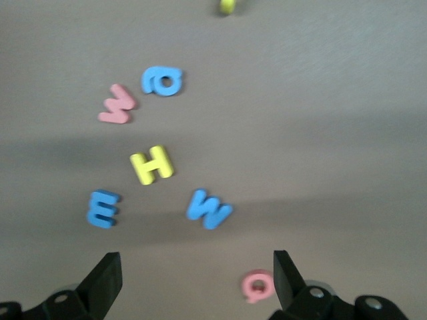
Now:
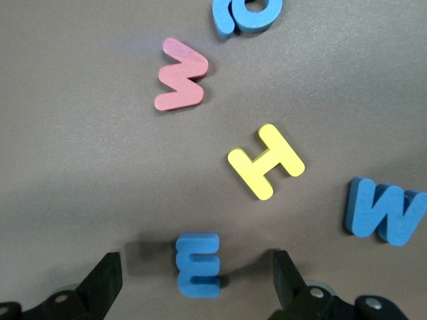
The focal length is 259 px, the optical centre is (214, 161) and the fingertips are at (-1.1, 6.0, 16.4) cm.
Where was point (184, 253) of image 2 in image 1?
[94, 200]
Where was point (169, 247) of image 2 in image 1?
[87, 194]
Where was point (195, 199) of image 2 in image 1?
[108, 173]
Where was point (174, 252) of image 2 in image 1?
[89, 198]
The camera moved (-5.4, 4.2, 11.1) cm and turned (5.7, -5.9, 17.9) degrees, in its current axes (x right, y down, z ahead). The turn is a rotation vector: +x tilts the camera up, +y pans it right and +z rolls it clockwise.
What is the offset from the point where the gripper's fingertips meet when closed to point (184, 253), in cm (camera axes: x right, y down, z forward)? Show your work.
Same point in image 1: (94, 200)
Lens distortion: small
Without the rotation = (94, 200) rotated by (-5.7, 5.9, -17.9) degrees = (143, 255)
Disparity in x = 143 - 184 = -41 px
Pixels from centre = 143 - 214 = -71 px
Depth = (focal length × move right - pixels from centre × move ahead) / disparity = (259 × (-5.4) - (-71) × 11.1) / (-41) = (-1398.6 - (-788.1)) / (-41) = -610.5 / (-41) = 14.9 cm
Right of the camera = (x - centre x) × depth / focal length = (184 - 214) × 14.9 / 259 = -1.7 cm
Down from the camera = (y - centre y) × depth / focal length = (253 - 161) × 14.9 / 259 = 5.3 cm
Offset = (right, down, depth) - fingertips = (-1.7, 5.3, 14.9) - (-1.1, 6.0, 16.4) = (-0.6, -0.7, -1.5) cm
Would closing now pinch that exact spot? yes
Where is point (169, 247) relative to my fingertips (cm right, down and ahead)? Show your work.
Same point in image 1: (87, 194)
Lens distortion: small
Without the rotation = (87, 194) rotated by (-5.7, 5.9, -17.9) degrees = (135, 251)
Disparity in x = 135 - 169 = -34 px
Pixels from centre = 135 - 214 = -79 px
Depth = (focal length × move right - pixels from centre × move ahead) / disparity = (259 × (-5.4) - (-79) × 11.1) / (-34) = (-1398.6 - (-876.9)) / (-34) = -521.7 / (-34) = 15.3 cm
Right of the camera = (x - centre x) × depth / focal length = (169 - 214) × 15.3 / 259 = -2.7 cm
Down from the camera = (y - centre y) × depth / focal length = (247 - 161) × 15.3 / 259 = 5.1 cm
Offset = (right, down, depth) - fingertips = (-2.7, 5.1, 15.3) - (-1.1, 6.0, 16.4) = (-1.6, -0.9, -1.1) cm
Would closing now pinch that exact spot? yes
